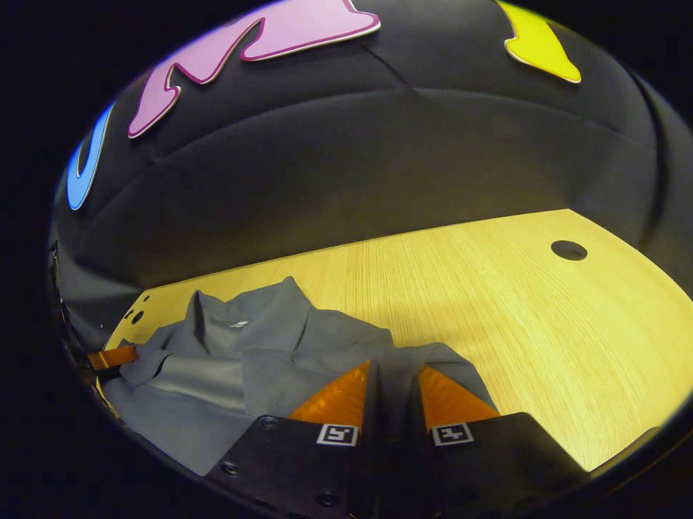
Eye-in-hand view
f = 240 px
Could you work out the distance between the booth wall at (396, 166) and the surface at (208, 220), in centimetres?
29.0
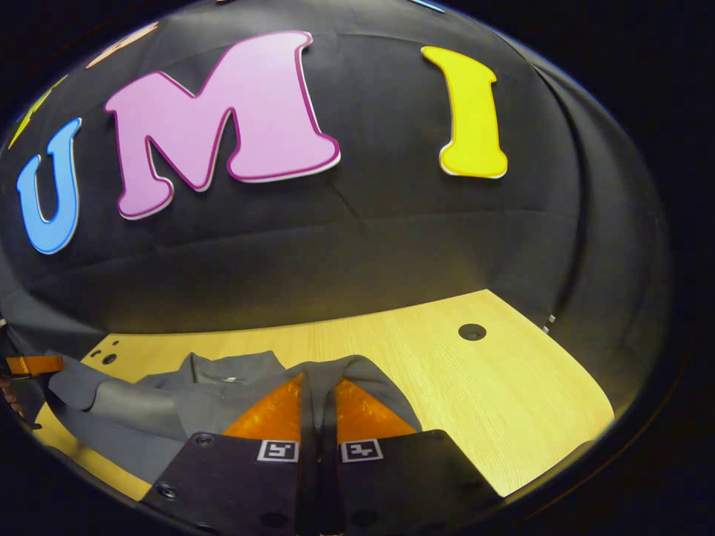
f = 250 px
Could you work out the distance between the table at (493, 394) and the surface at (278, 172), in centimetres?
46.7
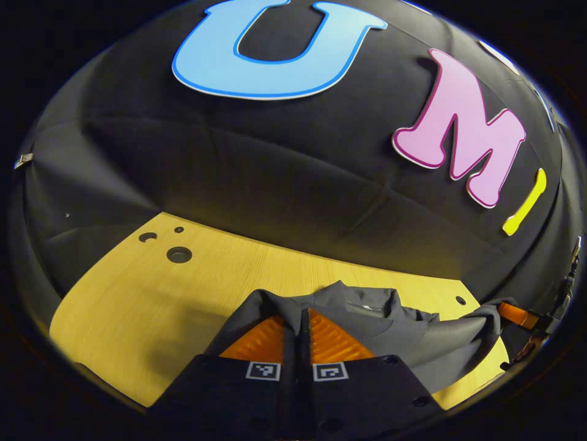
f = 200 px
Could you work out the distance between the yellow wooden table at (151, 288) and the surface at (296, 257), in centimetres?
32.8
